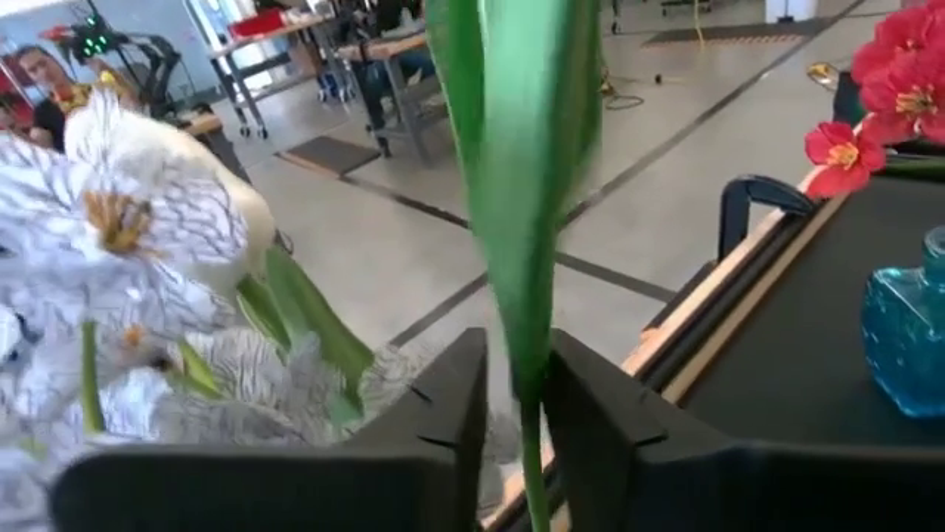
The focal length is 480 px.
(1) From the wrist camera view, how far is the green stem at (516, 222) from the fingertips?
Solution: 37 mm
